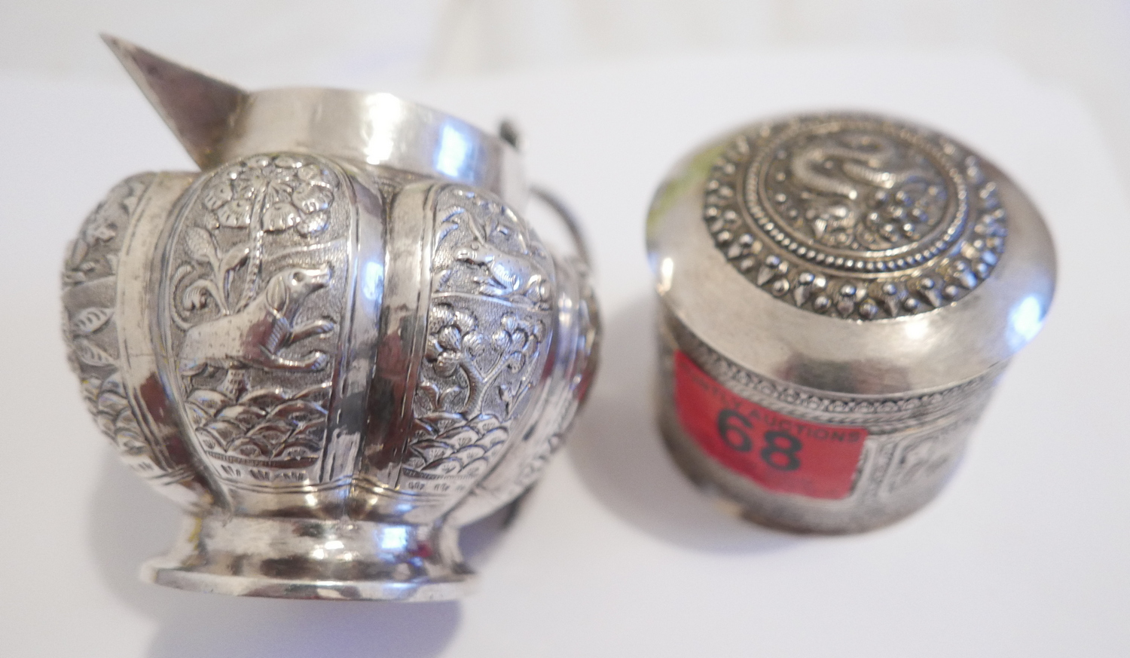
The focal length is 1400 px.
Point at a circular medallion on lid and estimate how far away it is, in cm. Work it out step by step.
Location: (856, 216)
Edges: (707, 194), (1003, 237)
Size in the image = sqrt((1003 - 707)**2 + (237 - 194)**2) = 299 px
Physical size ~ 4.3 cm
Depth = focal length * physical size / size in the image = 1400 * 4.3 / 299 = 20.1 cm
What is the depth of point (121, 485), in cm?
22.4
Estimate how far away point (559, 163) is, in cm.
28.3
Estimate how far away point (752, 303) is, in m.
0.197
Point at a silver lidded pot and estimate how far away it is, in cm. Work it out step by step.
Location: (325, 336)
Edges: (122, 42), (465, 589)
Size in the image = sqrt((465 - 122)**2 + (589 - 42)**2) = 646 px
Physical size ~ 8.3 cm
Depth = focal length * physical size / size in the image = 1400 * 8.3 / 646 = 18.0 cm
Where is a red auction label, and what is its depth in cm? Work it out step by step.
Location: (765, 438)
Edges: (675, 395), (851, 481)
Size in the image = sqrt((851 - 675)**2 + (481 - 395)**2) = 196 px
Physical size ~ 3.0 cm
Depth = focal length * physical size / size in the image = 1400 * 3.0 / 196 = 21.4 cm
